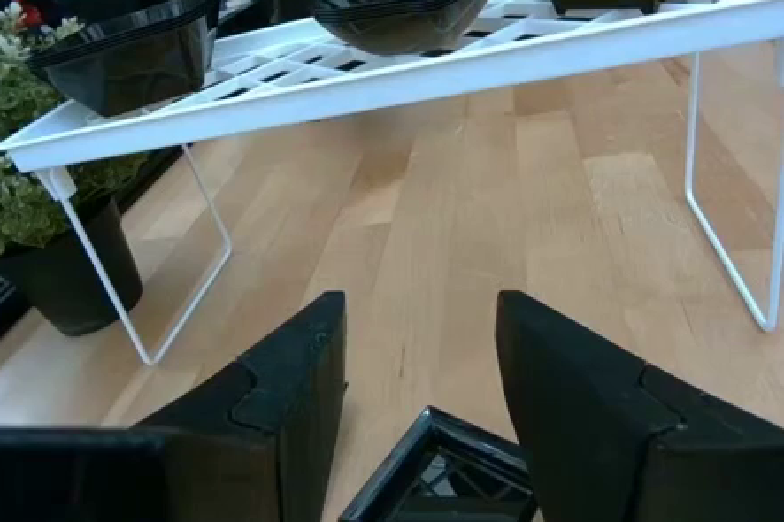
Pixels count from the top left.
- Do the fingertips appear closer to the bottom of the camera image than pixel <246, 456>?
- No.
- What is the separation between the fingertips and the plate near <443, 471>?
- Around 154 millimetres, I'd say.
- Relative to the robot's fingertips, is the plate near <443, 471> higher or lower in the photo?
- The plate near <443, 471> is lower in the photo.
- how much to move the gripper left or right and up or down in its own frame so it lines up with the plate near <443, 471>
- Move the gripper 21 millimetres to the right and 123 millimetres down.
